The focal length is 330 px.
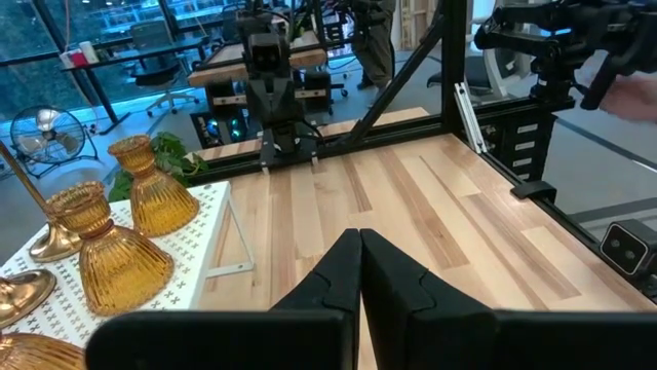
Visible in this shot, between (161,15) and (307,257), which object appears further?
(161,15)

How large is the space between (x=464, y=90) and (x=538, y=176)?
33.6 centimetres

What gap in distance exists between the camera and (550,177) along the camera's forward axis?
210.6 centimetres

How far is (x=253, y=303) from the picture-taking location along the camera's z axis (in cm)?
45.6

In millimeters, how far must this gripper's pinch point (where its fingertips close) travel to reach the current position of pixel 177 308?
222

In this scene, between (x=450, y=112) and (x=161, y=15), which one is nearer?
(x=450, y=112)

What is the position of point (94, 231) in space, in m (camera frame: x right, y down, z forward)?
(-0.186, 0.034, 0.260)

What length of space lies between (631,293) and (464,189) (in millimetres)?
275

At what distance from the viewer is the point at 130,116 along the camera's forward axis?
13.586 feet

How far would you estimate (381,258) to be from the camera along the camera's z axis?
0.083 metres

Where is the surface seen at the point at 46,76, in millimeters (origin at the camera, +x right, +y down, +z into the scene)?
(-3306, -1308, 3828)

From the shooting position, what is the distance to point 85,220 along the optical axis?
0.825 feet

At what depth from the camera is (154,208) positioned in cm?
35.5

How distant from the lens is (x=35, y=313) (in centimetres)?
28.8

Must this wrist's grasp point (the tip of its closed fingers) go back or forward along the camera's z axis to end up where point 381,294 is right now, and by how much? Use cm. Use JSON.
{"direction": "back", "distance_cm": 3.3}

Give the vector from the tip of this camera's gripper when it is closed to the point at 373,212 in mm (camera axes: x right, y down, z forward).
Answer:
(65, 22, 480)

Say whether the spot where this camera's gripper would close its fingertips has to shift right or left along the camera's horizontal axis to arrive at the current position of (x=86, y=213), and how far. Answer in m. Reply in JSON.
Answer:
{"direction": "left", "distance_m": 0.195}

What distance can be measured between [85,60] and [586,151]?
15.010ft

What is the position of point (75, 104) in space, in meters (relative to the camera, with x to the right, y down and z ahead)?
(-3.092, -1.025, 3.983)

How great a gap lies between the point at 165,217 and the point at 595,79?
81.4 cm

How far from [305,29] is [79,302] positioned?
7.513 feet

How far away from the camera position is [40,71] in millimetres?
3801

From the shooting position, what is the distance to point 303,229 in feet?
1.910

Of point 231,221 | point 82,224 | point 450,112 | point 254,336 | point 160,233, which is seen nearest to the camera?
point 254,336

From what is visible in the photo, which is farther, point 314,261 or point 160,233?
point 314,261

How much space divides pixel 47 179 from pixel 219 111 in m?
3.428

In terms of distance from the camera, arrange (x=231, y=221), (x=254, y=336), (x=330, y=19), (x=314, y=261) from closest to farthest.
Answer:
1. (x=254, y=336)
2. (x=314, y=261)
3. (x=231, y=221)
4. (x=330, y=19)
